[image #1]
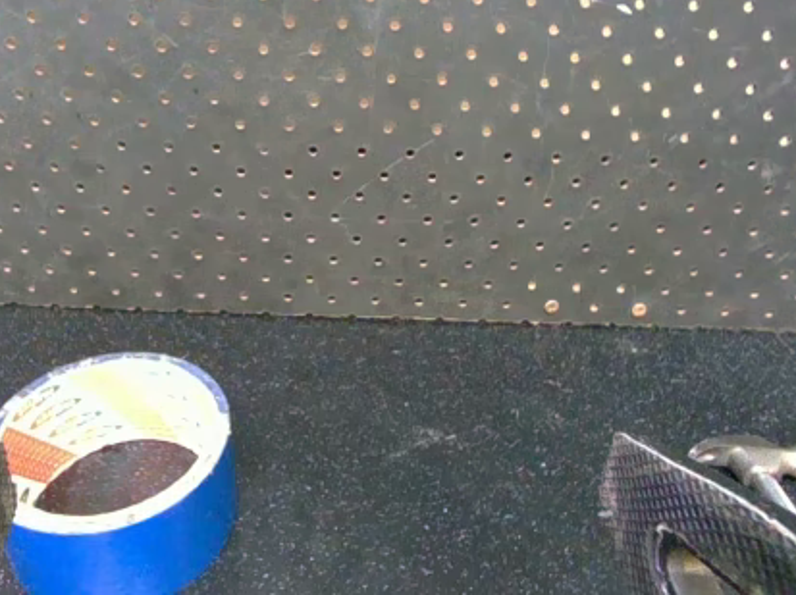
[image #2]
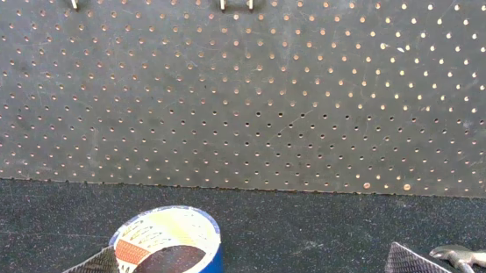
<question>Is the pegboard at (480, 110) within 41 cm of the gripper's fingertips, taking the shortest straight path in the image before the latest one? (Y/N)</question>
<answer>Y</answer>
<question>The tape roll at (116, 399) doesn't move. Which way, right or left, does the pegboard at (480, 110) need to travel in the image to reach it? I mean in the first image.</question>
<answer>left</answer>
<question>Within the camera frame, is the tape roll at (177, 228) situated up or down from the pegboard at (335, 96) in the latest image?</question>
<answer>down</answer>
